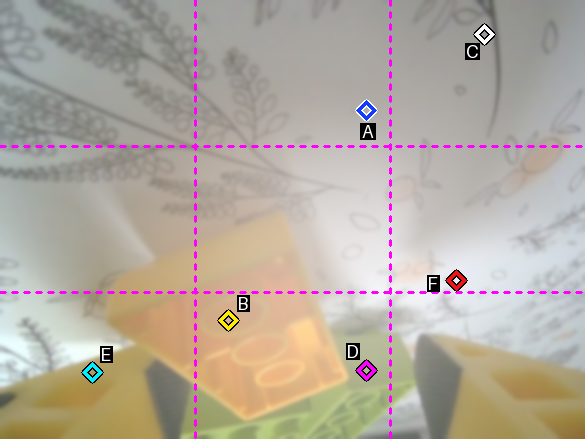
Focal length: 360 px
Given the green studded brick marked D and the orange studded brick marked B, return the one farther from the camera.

The green studded brick.

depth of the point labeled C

2.6 inches.

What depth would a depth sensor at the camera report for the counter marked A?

2.7 inches.

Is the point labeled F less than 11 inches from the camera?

Yep.

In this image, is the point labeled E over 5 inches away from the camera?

Nope.

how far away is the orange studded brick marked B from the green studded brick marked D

2.6 inches.

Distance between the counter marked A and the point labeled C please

1.0 inches.

